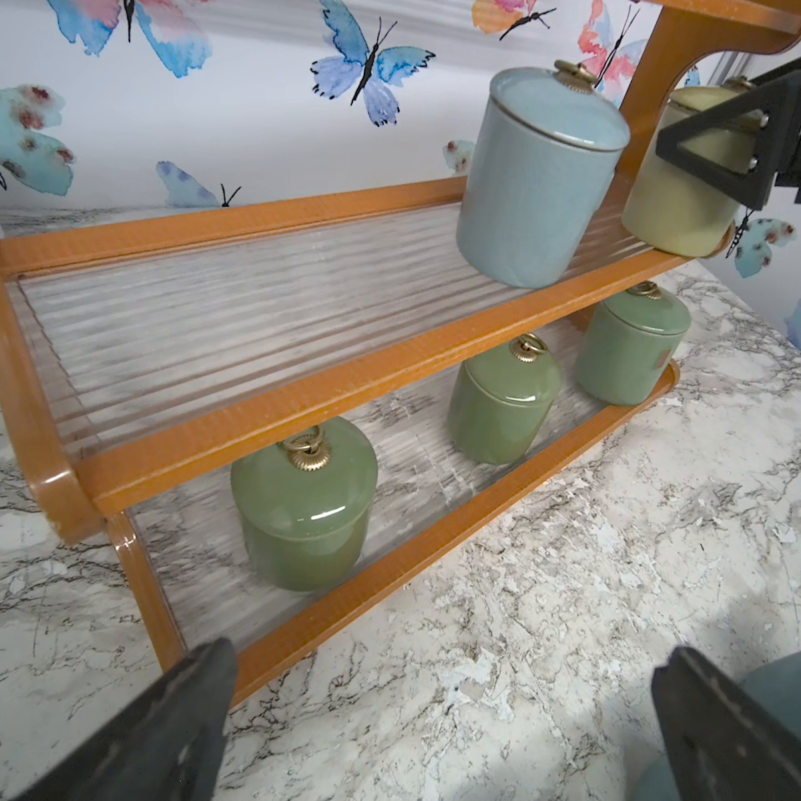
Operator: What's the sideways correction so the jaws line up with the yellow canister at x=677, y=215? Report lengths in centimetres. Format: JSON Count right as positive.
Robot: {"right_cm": 17.3}
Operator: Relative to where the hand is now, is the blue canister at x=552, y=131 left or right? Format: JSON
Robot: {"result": "right"}
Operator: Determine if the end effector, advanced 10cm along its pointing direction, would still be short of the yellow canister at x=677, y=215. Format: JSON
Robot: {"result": true}
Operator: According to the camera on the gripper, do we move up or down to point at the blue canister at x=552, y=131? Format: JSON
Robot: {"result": "up"}
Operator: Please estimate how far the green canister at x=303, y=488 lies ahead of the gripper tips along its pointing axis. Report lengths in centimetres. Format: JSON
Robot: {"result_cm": 11.7}
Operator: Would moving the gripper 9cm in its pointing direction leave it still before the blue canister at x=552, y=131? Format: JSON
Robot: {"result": true}
